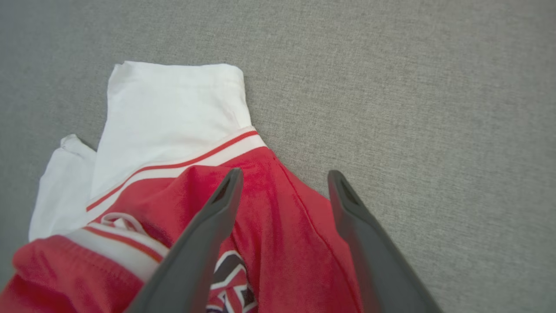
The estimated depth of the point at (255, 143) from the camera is 15 cm.
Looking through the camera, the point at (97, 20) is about 21 cm away.
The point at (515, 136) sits 13 cm from the camera.
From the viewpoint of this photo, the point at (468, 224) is 13 cm away.
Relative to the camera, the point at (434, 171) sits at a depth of 14 cm.
